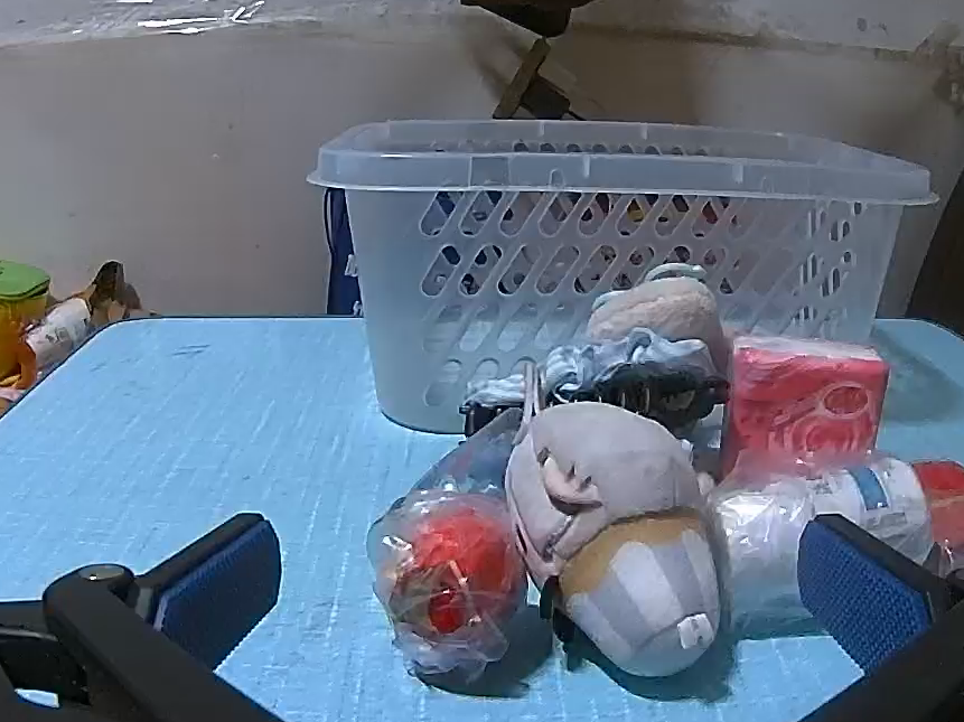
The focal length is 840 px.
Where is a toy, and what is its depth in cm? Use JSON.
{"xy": [602, 490], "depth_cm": 20.8}
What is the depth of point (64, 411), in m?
0.37
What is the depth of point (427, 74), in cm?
113.0
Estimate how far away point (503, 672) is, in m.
0.22
